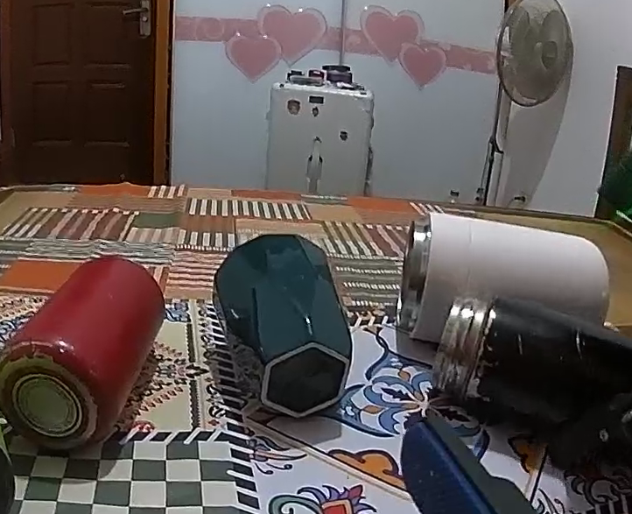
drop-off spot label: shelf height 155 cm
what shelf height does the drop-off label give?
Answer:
the label gives a shelf height of 155 cm.
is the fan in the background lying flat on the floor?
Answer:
no, the fan is standing upright on a pole.
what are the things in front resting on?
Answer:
they're on a surface covered with a colorful patterned patchwork cloth.
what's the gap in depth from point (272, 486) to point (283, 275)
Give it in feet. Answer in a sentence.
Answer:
That's about 0.2 feet.
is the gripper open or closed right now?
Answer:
can't tell for sure
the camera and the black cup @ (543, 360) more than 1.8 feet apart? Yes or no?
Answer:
no
